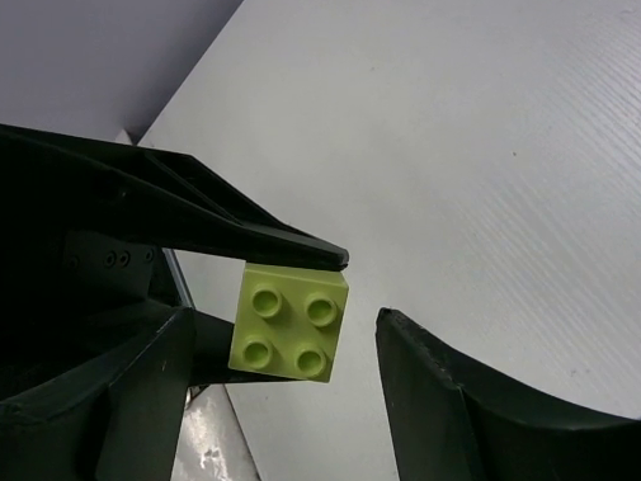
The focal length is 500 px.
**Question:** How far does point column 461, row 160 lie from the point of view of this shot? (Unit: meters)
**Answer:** 0.371 meters

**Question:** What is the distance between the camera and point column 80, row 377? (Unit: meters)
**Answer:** 0.089 meters

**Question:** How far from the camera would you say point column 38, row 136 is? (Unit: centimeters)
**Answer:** 12.3 centimeters

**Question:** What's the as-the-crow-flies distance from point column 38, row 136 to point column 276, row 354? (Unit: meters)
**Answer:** 0.089 meters

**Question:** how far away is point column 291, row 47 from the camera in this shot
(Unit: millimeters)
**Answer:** 504 millimeters

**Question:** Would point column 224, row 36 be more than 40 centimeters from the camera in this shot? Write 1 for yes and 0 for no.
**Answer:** 1

